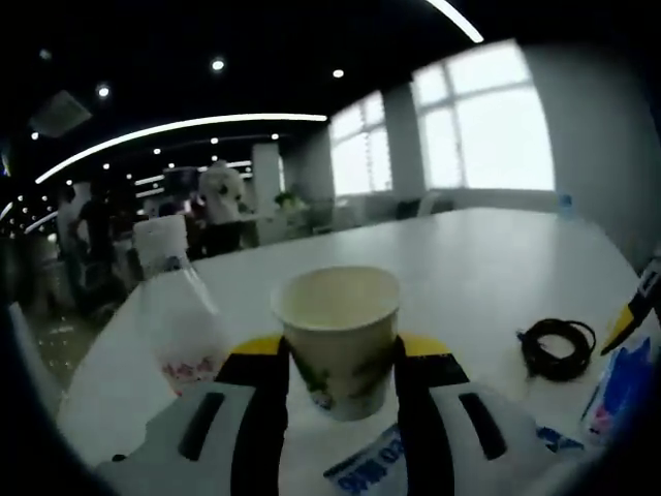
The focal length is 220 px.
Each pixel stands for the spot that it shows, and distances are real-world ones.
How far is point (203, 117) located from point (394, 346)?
424.2 cm

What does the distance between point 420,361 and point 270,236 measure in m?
2.93

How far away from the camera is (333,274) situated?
0.411ft

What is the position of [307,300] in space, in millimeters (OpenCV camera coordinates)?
(-15, 27, 100)

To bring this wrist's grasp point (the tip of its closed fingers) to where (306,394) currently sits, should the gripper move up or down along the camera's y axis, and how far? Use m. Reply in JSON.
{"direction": "down", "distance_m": 0.090}

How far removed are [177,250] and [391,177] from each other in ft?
10.87

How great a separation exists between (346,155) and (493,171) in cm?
272.8

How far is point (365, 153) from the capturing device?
3.52 meters

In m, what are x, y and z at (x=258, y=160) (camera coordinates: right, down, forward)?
(-1.970, -1.986, 4.859)

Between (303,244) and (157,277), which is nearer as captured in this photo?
(157,277)

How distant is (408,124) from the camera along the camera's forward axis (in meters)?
2.65

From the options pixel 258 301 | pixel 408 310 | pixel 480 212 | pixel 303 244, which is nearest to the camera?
pixel 408 310

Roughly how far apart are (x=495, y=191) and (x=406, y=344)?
2.51 m

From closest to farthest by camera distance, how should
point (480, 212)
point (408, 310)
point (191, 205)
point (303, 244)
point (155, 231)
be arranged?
point (155, 231), point (408, 310), point (303, 244), point (480, 212), point (191, 205)

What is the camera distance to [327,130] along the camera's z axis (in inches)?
169.31

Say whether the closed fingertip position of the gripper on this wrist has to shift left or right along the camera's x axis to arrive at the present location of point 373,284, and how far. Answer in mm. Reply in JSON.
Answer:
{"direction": "right", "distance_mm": 20}

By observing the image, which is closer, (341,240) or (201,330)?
(201,330)

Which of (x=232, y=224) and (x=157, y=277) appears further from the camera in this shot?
(x=232, y=224)

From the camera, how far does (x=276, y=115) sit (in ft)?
10.82

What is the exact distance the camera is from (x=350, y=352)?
0.08 meters

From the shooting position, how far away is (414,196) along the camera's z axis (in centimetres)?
286.2

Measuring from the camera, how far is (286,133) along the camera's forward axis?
488.9 cm

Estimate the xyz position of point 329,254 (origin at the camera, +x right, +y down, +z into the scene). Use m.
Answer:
(-0.027, 0.037, 0.645)

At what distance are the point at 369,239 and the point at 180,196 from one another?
274.7 cm

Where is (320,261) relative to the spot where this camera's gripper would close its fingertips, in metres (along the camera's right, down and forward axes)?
(-0.047, 0.003, 0.456)

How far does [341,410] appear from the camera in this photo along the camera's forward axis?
3.75 inches

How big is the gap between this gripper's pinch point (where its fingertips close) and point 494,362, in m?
0.18
